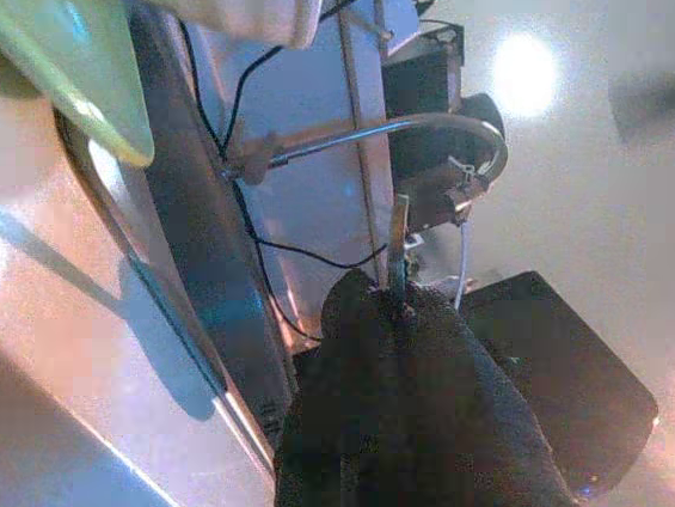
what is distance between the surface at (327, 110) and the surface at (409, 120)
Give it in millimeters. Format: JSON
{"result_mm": 104}
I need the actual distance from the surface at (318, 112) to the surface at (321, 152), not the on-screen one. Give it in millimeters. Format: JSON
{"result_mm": 61}
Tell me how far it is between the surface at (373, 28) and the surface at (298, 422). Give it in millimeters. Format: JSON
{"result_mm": 570}
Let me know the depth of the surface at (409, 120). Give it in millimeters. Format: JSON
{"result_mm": 598}
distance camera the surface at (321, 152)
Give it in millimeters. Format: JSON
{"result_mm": 662}
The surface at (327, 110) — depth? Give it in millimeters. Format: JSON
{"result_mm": 617}
